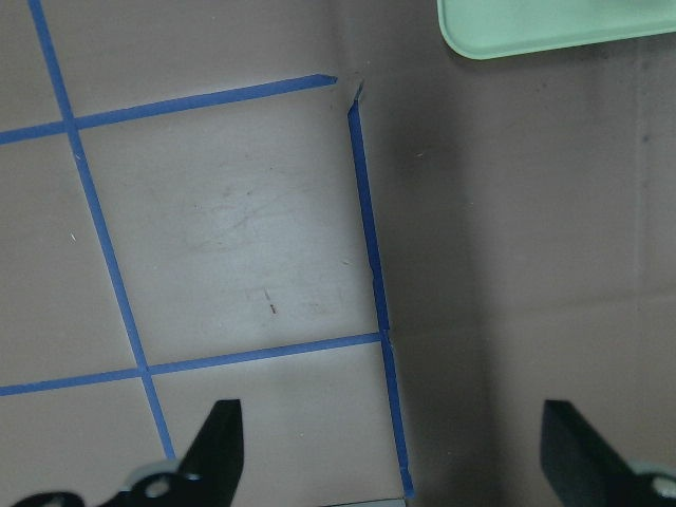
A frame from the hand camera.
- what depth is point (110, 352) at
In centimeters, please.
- 49.9 centimeters
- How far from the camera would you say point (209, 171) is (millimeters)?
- 445 millimeters
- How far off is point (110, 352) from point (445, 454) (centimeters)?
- 36.7 centimeters
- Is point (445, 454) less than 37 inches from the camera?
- Yep
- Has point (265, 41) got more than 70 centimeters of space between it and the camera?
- Nope
